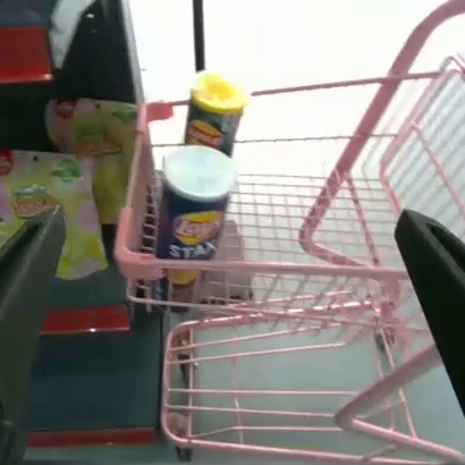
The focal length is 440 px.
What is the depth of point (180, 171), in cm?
39.4
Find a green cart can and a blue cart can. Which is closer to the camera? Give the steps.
Green cart can: at (214, 112), depth ≈ 48.1 cm
Blue cart can: at (196, 198), depth ≈ 38.2 cm
Depths: 38.2 < 48.1
Closer: blue cart can
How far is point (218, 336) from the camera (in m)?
1.185
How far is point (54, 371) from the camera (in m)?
1.001
